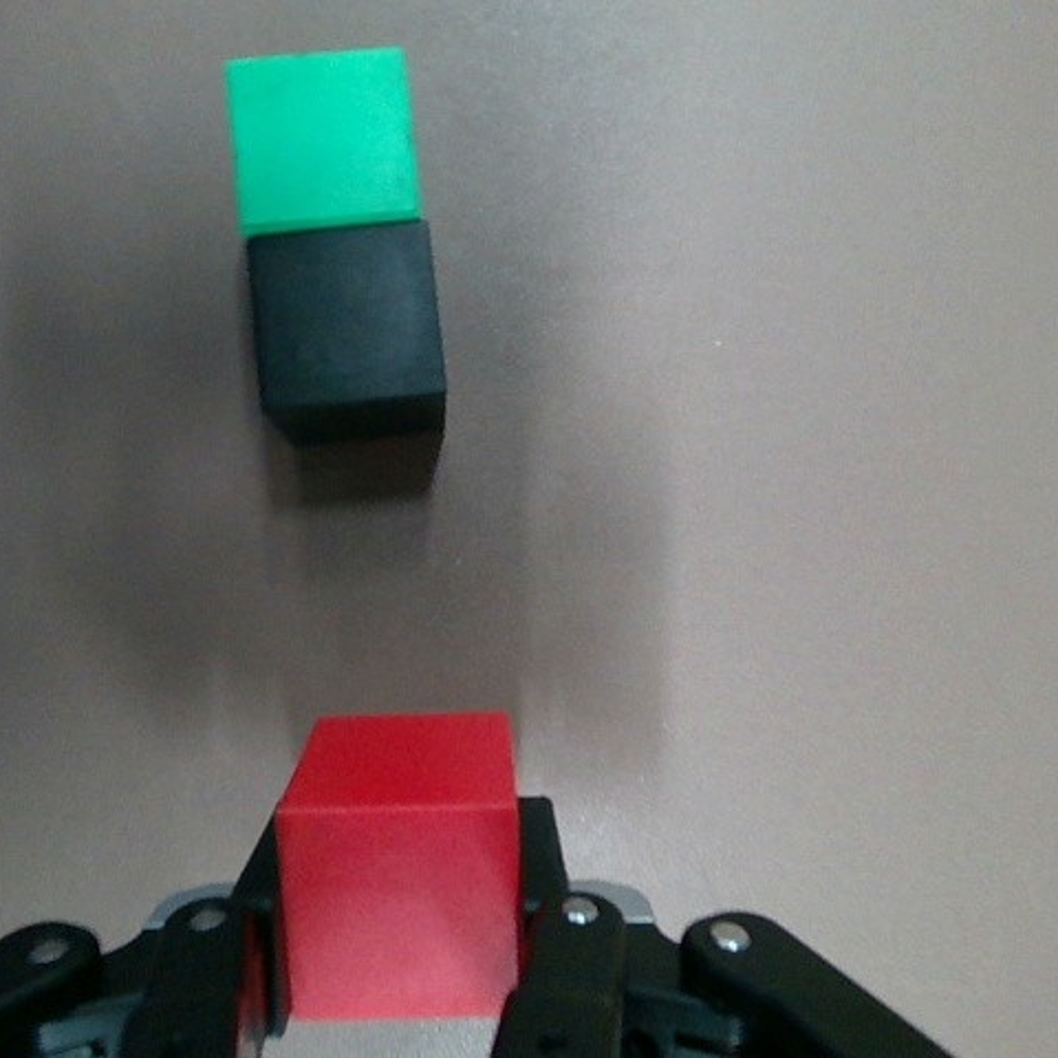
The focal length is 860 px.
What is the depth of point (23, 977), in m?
0.103
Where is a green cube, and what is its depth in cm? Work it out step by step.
Position in the image: (320, 122)
Edges: (234, 149), (410, 131)
Size in pixels = √((410 − 234)² + (149 − 131)²) = 177 px
True size ≈ 3.4 cm
Depth = focal length × true size ÷ size in pixels = 860 × 3.4 ÷ 177 = 16.5 cm
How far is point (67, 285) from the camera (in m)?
0.195
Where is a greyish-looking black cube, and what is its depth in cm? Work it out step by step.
Position in the image: (349, 358)
Edges: (254, 342), (438, 324)
Size in pixels = √((438 − 254)² + (342 − 324)²) = 185 px
True size ≈ 3.5 cm
Depth = focal length × true size ÷ size in pixels = 860 × 3.5 ÷ 185 = 16.3 cm
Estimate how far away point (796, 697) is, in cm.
19.6
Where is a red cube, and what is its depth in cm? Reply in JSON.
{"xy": [400, 810], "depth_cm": 12.1}
